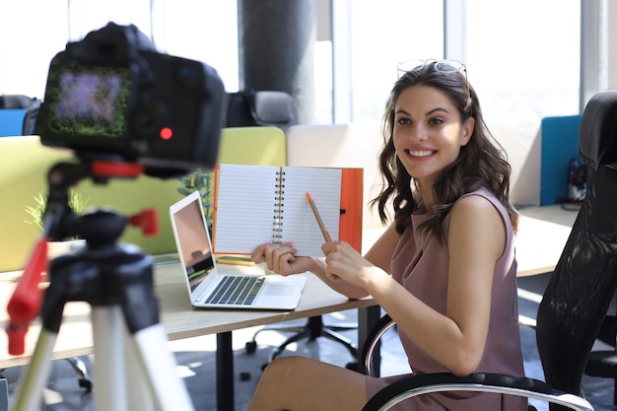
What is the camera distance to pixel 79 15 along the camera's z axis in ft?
27.1

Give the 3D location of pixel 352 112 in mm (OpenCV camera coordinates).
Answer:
(471, -995, 7594)

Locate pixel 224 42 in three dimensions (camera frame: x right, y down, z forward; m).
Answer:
(-0.94, -1.82, 7.91)

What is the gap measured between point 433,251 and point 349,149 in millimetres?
1460

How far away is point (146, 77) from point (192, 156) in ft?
0.29

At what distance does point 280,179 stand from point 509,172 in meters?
0.56

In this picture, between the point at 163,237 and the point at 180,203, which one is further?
the point at 163,237

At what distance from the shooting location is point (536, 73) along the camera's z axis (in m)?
5.00

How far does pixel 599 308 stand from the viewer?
1.41 meters

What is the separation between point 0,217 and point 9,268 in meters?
0.17

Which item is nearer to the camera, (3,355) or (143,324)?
(143,324)

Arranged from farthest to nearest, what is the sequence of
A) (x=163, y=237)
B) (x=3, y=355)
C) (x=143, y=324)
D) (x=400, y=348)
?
(x=400, y=348) > (x=163, y=237) > (x=3, y=355) > (x=143, y=324)

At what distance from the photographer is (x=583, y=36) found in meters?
4.32

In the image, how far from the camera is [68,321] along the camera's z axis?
1.69 metres

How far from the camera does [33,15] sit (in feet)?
26.5

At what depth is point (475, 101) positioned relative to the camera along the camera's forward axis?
1.64 meters

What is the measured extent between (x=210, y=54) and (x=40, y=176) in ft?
19.0

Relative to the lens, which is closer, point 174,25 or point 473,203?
point 473,203

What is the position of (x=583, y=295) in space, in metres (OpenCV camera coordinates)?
(0.57, 0.19, 1.46)

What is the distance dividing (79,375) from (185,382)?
1.45ft

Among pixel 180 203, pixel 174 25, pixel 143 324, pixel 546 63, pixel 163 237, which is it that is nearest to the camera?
pixel 143 324

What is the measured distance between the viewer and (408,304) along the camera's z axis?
55.5 inches

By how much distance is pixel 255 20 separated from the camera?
6.07 metres
